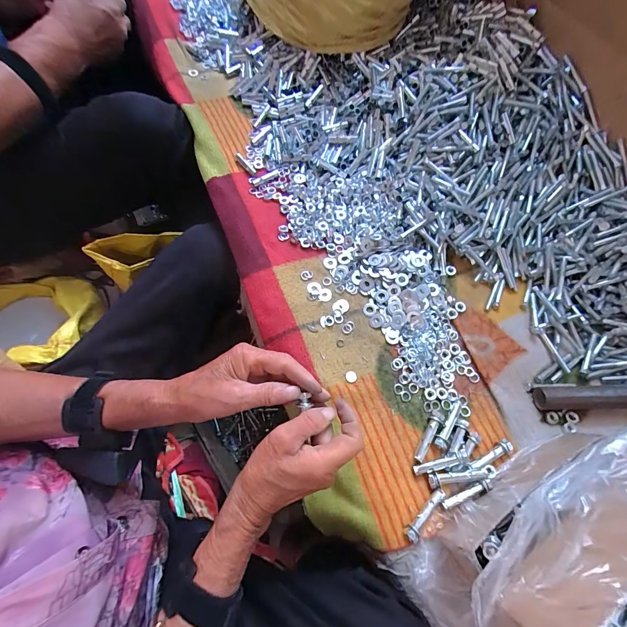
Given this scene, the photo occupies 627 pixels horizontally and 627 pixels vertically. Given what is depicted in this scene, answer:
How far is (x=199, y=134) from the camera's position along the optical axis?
514mm

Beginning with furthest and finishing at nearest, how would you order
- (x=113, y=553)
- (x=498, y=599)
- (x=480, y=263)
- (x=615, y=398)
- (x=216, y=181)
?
(x=216, y=181), (x=480, y=263), (x=615, y=398), (x=113, y=553), (x=498, y=599)

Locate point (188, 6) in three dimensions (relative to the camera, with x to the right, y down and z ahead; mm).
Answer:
(-247, -605, 649)

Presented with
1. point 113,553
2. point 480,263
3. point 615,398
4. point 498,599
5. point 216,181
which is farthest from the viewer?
point 216,181

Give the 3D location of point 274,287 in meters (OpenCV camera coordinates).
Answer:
(-0.050, -0.033, 0.424)

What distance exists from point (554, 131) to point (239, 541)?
2.043ft

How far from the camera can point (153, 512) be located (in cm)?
34.2

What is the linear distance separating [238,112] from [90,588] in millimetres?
626

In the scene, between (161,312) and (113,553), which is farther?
(161,312)

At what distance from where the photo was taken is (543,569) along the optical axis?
0.216 meters

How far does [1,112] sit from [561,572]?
72.0cm

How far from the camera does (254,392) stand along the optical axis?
29.0 cm

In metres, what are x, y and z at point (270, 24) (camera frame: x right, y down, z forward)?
(-0.071, -0.468, 0.535)

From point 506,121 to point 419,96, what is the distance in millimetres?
125

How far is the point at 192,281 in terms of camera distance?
44.7cm

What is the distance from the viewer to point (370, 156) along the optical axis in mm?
484

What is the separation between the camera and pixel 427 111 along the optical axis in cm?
45.7

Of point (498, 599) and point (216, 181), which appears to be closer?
point (498, 599)

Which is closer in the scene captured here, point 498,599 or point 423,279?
point 498,599

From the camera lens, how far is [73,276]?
0.670 m

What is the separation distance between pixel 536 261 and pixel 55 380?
0.568 meters

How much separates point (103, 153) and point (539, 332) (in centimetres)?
74.9

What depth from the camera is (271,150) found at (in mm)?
508
